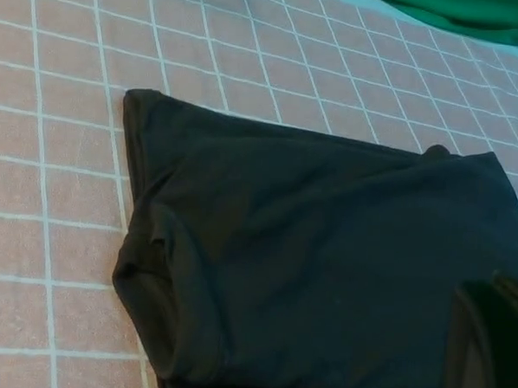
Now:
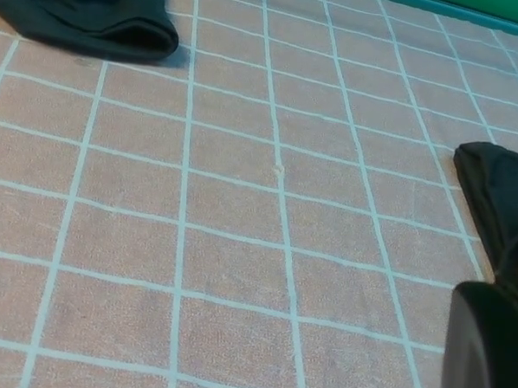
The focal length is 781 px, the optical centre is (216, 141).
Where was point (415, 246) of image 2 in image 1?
[72, 192]
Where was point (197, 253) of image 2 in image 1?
out of view
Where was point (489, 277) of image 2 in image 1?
[130, 214]
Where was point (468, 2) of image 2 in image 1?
out of view
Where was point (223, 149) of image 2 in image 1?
out of view
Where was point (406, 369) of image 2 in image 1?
[43, 306]
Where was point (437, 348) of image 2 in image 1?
[73, 284]
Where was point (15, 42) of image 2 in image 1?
out of view
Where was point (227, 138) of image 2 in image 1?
out of view
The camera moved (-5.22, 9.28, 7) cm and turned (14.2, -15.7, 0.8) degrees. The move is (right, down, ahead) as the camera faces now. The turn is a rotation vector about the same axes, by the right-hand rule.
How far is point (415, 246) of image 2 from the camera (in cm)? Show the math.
Same point in image 1: (72, 192)
Lens distortion: small
With the camera's turn undone = (72, 192) rotated by (-14.2, 15.7, -0.8) degrees = (289, 394)
Disparity in y = 394 - 246 = 148 px
Pixels from centre = 394 - 141 = 253 px
Depth = (focal length * move down - pixels from centre * move ahead) / disparity = (781 * 9.28 - 253 * 7) / 148 = (7247.68 - 1771) / 148 = 5476.68 / 148 = 37.0 cm
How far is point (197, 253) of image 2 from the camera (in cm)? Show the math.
Same point in image 1: out of view, so can't triangulate
Estimated depth: about 32.2 cm
